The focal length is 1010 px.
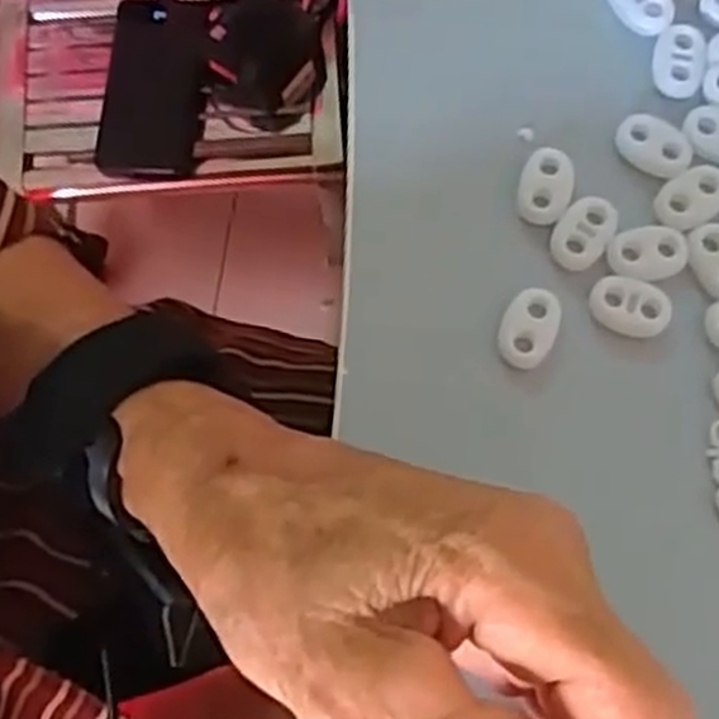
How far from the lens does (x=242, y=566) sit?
0.687 feet

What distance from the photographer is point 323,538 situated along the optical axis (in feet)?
0.672

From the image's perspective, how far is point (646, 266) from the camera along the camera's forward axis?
269mm

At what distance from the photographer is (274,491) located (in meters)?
0.213

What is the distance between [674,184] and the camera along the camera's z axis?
27.2 cm

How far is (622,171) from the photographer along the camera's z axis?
0.277m

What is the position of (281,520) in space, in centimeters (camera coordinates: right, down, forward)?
(-1.5, 3.3, 20.9)

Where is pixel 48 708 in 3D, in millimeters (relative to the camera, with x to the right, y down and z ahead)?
(-103, 117, 355)

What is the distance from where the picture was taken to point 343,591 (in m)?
0.198

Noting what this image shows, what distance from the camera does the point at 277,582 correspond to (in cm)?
20.4

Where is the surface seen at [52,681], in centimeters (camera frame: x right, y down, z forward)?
(-9.9, 10.5, 34.4)

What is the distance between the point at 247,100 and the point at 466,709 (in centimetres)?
70.4

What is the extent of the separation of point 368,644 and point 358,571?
1.4 centimetres

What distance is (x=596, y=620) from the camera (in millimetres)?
194
